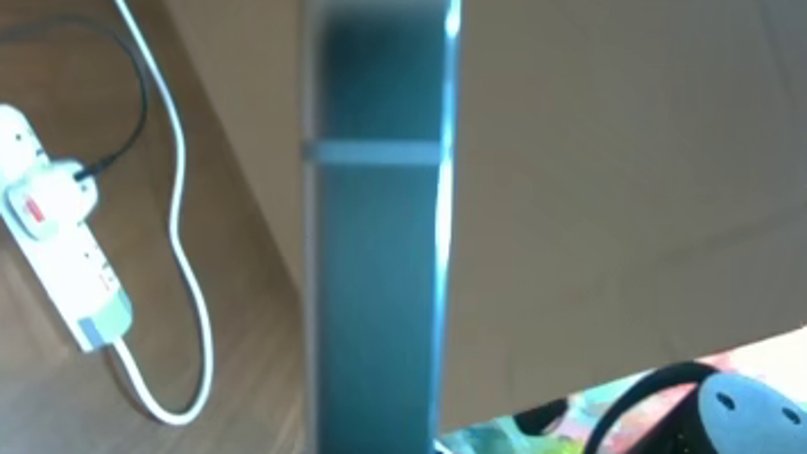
Width of the white plug at (53, 198) please. Give it in centimeters. A rough figure will do. -> Measured across, the white plug at (53, 198) comes to 6 cm.
Checking: how far is the white plug at (53, 198) from my camera right now? Give it in centimeters. A rough figure will do. -> In this image, the depth of the white plug at (53, 198) is roughly 54 cm.
